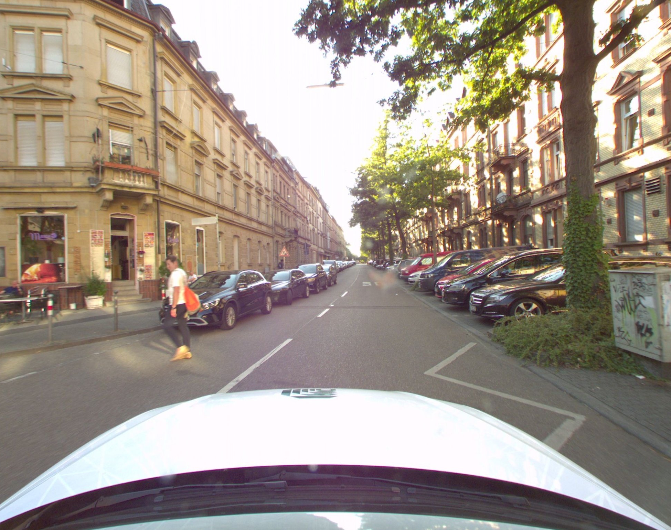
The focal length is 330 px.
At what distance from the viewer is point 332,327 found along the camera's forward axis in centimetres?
830

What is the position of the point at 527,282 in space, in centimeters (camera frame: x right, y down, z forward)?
(432, 39, 809)

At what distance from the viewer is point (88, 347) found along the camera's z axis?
6678 mm

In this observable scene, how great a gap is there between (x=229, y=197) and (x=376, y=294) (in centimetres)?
1299

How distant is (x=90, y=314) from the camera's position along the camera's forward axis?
10650 millimetres

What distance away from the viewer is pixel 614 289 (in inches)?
186

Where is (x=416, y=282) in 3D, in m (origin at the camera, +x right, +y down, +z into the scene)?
(4.22, 0.91, 18.48)

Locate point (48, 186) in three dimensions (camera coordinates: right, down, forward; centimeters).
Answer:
(-1128, -303, 1201)

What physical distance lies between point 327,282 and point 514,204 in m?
14.3

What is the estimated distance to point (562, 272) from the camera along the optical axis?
6.21 meters

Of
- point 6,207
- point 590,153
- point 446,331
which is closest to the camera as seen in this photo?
point 590,153

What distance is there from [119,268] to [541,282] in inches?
772

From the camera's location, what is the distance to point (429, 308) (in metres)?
11.7

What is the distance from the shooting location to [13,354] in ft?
20.1

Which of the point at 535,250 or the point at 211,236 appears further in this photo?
the point at 211,236

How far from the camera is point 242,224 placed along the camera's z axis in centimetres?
2508

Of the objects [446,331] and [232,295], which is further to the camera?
[232,295]

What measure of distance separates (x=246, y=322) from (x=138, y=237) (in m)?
8.08

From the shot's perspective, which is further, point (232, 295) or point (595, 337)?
point (232, 295)

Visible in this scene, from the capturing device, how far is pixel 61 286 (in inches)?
476

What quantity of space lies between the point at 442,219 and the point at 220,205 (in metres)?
33.1

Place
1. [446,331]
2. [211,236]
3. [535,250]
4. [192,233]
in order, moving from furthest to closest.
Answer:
[211,236] > [192,233] > [535,250] > [446,331]

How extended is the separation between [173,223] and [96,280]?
190 inches
